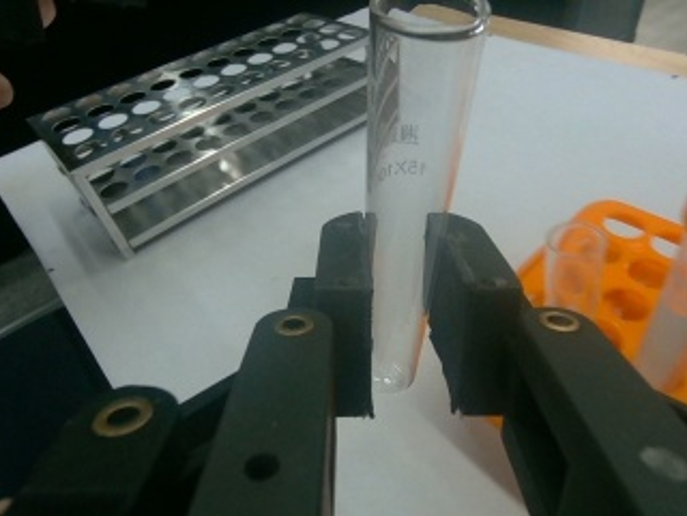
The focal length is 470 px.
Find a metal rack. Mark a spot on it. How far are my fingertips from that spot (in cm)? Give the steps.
Where the fingertips would meet: at (401, 285), depth ≈ 11.2 cm
Metal rack: at (183, 106), depth ≈ 31.1 cm
Forward = object depth - fingertip depth = 31.1 - 11.2 = 19.9 cm
Right of the fingertips ≈ -12.9 cm
Down from the fingertips ≈ -10.7 cm
Straight-line distance = √(forward² + right² + down²) = √(19.9² + (-12.9)² + (-10.7)²) = 26.0 cm
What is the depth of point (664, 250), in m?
0.225
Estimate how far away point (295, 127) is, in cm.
37.1
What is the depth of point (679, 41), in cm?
205.9
